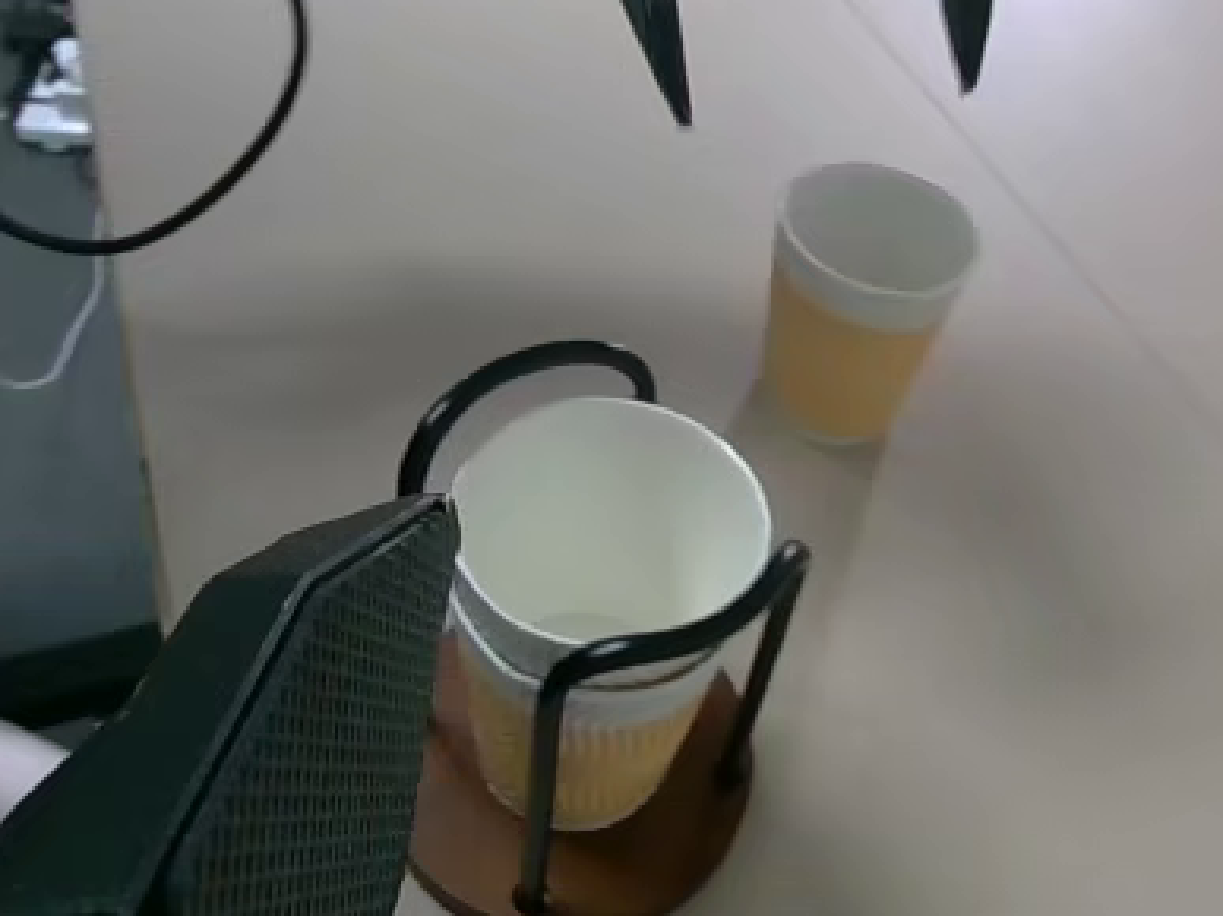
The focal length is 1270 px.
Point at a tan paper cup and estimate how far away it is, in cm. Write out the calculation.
Pixel: (873, 254)
Endpoints: (787, 413), (905, 176)
Apparent size = √((905 - 787)² + (413 - 176)²) = 265 px
Actual size ≈ 9.5 cm
Distance = focal length · actual size / apparent size = 1270 · 9.5 / 265 = 45.5 cm
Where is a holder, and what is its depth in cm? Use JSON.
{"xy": [633, 870], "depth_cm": 33.2}
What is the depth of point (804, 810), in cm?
36.0
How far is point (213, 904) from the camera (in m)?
0.062
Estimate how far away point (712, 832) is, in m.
0.343
